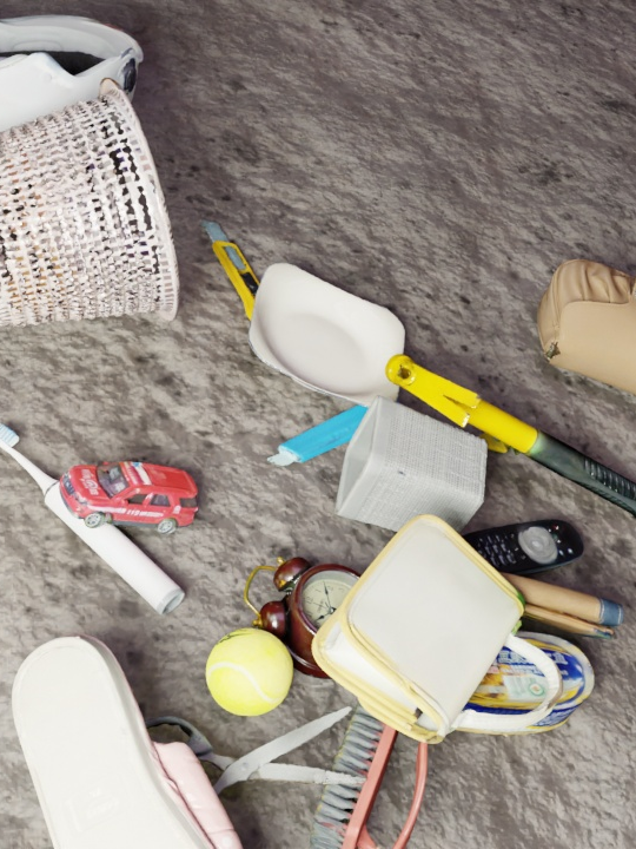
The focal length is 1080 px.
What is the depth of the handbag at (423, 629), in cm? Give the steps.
Edge pixels: (364, 570), (535, 731)
Physical size parallel to the image plane ≈ 18.0 cm
Size in the image = √((535 - 364)² + (731 - 570)²) = 235 px
Distance = focal length · physical size / size in the image = 1080 · 18.0 / 235 = 82.7 cm
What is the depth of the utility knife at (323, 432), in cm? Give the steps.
Edge pixels: (267, 460), (368, 409)
Physical size parallel to the image plane ≈ 10.8 cm
Size in the image = √((368 - 267)² + (460 - 409)²) = 113 px
Distance = focal length · physical size / size in the image = 1080 · 10.8 / 113 = 103.2 cm
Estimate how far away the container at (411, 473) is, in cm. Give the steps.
Edge pixels: (341, 467), (487, 466)
Physical size parallel to the image plane ≈ 13.2 cm
Size in the image = √((487 - 341)² + (467 - 466)²) = 146 px
Distance = focal length · physical size / size in the image = 1080 · 13.2 / 146 = 97.6 cm
